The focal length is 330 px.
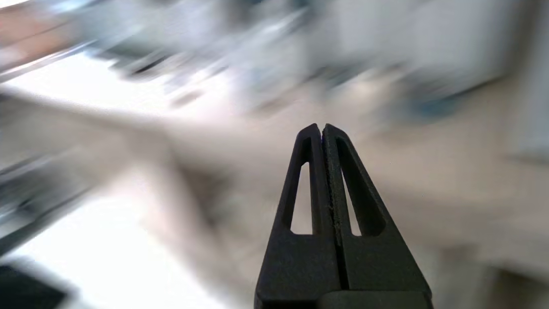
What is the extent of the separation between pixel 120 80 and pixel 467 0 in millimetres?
963

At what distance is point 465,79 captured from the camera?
25.68 inches

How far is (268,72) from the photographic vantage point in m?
0.859

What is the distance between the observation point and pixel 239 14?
2.910ft

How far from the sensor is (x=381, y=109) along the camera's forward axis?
0.674 meters

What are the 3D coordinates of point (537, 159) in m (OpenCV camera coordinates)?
(0.418, 0.009, 0.493)

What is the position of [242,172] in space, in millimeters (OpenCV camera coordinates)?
(-68, 39, 732)

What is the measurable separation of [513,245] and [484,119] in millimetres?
259

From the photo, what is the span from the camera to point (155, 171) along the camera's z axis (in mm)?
961

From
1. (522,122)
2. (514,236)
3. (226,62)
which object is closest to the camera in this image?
(514,236)

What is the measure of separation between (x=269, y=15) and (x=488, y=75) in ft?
1.737

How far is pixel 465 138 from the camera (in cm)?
57.4

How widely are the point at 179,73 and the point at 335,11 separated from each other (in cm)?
51.1

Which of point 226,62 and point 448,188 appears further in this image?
point 226,62

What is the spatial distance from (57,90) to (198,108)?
0.601 m

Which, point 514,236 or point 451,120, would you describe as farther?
point 451,120

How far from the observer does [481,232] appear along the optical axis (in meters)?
0.466

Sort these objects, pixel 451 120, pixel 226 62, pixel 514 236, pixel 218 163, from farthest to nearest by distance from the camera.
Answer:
pixel 226 62, pixel 218 163, pixel 451 120, pixel 514 236

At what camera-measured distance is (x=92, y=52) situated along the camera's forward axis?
1310 millimetres

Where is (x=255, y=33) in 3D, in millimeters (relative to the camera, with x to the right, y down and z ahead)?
(-50, -322, 870)

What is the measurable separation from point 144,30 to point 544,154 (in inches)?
43.37

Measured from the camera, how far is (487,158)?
1.707ft
